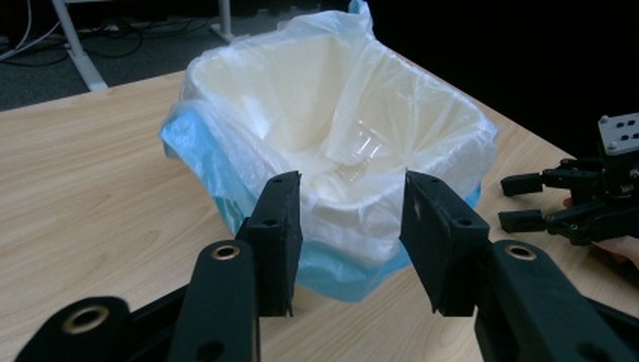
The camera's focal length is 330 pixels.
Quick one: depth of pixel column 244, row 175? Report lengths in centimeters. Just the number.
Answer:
16
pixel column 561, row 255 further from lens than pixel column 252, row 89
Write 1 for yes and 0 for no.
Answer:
1
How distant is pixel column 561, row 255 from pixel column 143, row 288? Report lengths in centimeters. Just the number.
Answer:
40
